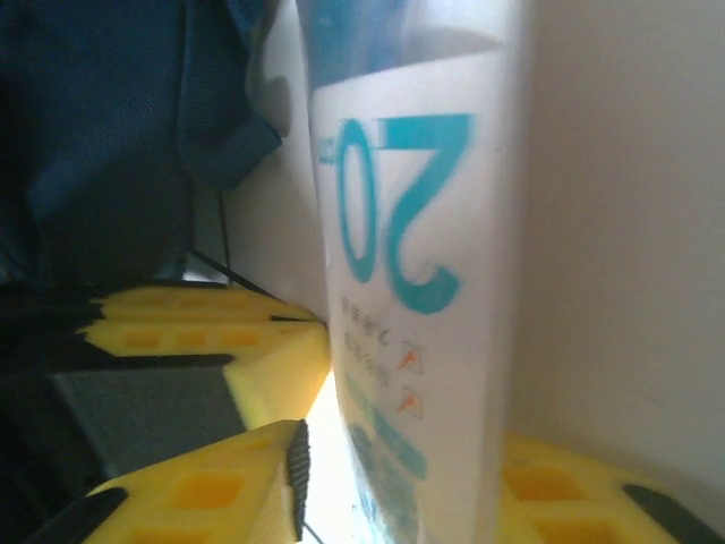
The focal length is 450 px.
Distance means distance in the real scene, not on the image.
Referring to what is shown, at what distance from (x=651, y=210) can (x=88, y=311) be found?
0.423 feet

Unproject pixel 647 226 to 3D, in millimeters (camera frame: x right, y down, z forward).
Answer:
(41, -7, 63)

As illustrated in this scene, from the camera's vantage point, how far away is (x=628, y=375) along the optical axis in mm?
70

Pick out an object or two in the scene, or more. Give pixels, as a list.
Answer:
- packet (408, 226)

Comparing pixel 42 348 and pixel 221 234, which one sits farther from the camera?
pixel 221 234

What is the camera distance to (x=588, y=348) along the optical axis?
7.4 centimetres

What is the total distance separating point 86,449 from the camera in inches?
3.83

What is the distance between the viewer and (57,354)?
9.8cm

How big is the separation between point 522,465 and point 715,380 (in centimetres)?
2.9

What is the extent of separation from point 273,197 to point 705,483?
12.3 cm

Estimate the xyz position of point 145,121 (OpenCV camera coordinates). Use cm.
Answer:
(-5.8, -4.2, 11.9)

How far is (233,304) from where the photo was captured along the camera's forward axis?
0.454 feet

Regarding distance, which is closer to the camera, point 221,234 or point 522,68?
point 522,68

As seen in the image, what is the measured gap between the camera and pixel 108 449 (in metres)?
0.10

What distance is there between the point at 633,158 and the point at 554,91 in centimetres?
1.6

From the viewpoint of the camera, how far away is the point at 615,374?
7.2 centimetres

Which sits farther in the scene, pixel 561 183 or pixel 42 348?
pixel 42 348

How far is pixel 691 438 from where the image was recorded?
6.5 cm
